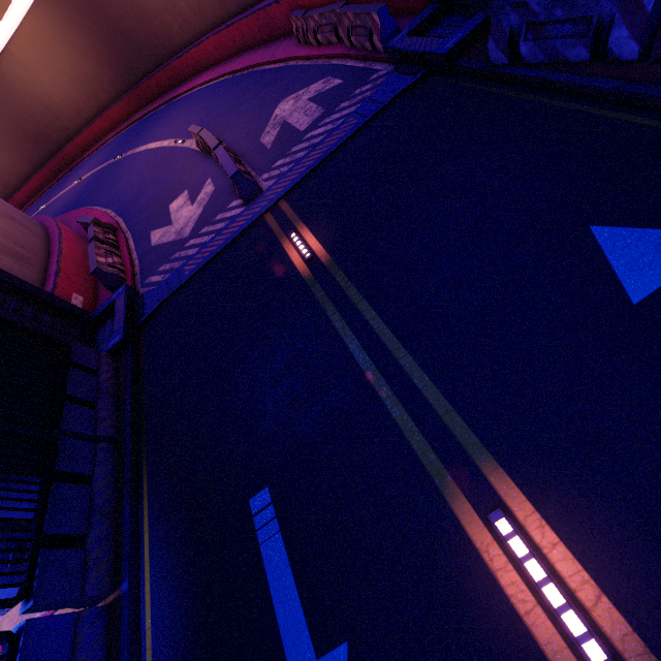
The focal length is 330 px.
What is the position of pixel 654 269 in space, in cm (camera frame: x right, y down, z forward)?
(347, -66, 355)

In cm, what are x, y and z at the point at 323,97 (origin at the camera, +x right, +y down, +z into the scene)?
(-21, -711, 1009)

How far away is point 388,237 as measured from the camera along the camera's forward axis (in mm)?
5801

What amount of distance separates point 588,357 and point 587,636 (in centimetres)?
238

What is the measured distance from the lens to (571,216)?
4297 mm

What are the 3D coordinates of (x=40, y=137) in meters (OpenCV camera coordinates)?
(-27.71, -18.42, 31.61)

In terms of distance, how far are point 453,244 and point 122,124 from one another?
34.7 meters

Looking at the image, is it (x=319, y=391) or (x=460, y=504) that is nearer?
(x=460, y=504)

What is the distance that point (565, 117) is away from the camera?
511 centimetres

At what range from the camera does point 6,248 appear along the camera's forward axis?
10.5 m

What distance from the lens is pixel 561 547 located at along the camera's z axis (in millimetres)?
2895

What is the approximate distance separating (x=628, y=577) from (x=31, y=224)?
19.7m

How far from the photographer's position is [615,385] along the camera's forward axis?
324 centimetres

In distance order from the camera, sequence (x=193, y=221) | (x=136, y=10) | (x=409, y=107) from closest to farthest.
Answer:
(x=409, y=107), (x=193, y=221), (x=136, y=10)

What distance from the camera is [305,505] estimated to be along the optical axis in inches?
167

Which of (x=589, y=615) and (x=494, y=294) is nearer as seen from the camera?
(x=589, y=615)

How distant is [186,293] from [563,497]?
840cm

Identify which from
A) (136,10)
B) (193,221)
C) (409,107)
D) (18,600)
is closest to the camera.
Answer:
(18,600)

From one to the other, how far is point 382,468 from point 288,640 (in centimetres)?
207

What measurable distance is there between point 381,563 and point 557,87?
742cm

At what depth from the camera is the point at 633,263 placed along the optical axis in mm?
3670

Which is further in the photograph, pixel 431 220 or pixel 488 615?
pixel 431 220

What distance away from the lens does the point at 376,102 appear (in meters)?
8.14
